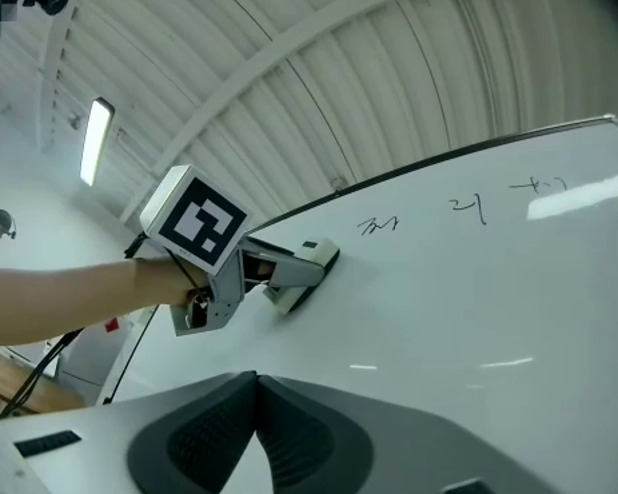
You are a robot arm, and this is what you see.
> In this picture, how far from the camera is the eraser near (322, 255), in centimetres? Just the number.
26.3
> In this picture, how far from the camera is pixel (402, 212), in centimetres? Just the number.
27.6
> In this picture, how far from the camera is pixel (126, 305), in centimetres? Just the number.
12.6
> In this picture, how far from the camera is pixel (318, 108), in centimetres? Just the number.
125.2
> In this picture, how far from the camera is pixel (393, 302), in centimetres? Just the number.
20.2
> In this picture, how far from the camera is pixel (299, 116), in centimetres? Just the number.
130.8
